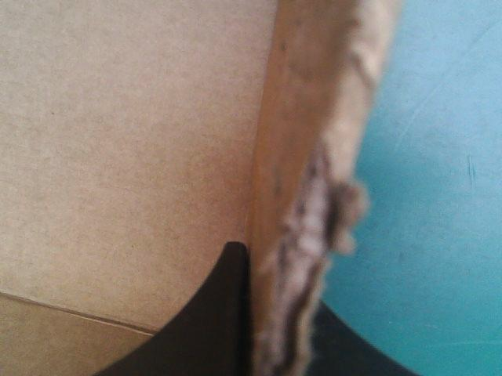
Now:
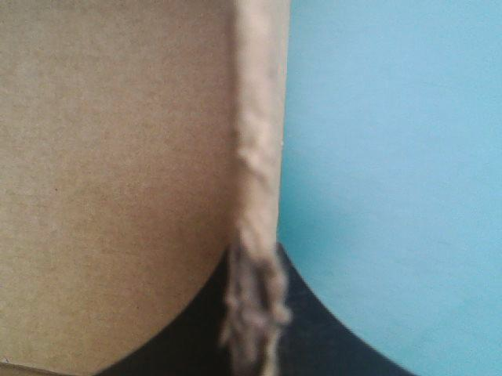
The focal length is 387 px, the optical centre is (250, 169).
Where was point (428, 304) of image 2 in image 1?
out of view
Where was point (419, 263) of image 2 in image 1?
out of view
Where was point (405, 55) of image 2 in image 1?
out of view
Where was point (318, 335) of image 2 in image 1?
on the gripper
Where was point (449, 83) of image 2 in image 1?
out of view
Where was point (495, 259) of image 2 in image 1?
out of view
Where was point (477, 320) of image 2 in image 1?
out of view
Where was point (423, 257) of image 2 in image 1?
out of view
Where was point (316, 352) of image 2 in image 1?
on the gripper
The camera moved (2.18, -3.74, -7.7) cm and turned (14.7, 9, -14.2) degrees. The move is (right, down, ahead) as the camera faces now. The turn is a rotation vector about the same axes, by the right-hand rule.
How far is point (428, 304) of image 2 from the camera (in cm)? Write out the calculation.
Same point in image 1: out of view, so can't triangulate
Estimated depth ≈ 21.1 cm
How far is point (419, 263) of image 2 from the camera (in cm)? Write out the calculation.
Same point in image 1: out of view, so can't triangulate
Estimated depth ≈ 21.1 cm
